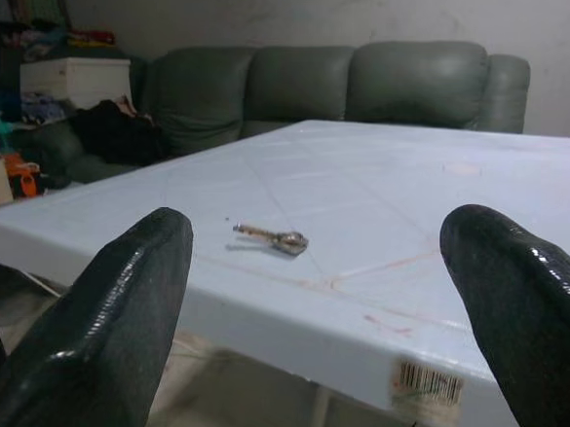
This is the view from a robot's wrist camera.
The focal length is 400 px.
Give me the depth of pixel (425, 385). 18.4 cm
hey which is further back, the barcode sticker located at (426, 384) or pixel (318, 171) pixel (318, 171)
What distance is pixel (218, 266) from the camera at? 27.2 cm
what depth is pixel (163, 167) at 52.1 cm
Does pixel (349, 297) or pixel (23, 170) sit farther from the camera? pixel (23, 170)
